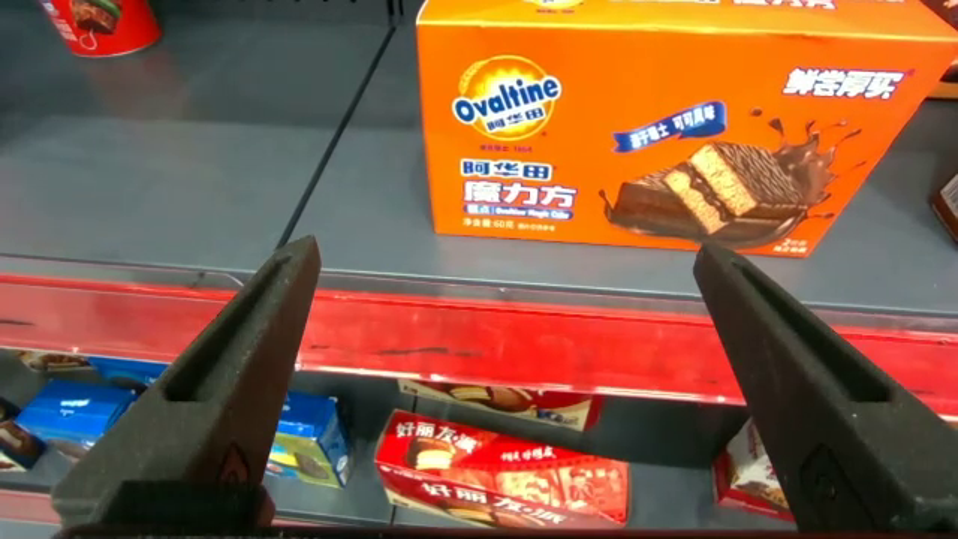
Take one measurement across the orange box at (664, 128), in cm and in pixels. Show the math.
Actual size ≈ 17.5 cm
Edge pixels: (422, 128), (901, 128)
Size in pixels = 901 - 422 = 479 px
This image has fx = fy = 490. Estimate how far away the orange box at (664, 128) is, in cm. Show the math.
Distance = focal length × actual size / size in pixels = 490 × 17.5 / 479 = 17.9 cm
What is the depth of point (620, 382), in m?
0.221
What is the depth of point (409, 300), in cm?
21.4
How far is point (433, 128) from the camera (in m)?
0.196
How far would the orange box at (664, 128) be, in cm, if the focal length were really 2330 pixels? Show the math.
Distance = focal length × actual size / size in pixels = 2330 × 17.5 / 479 = 85.1 cm
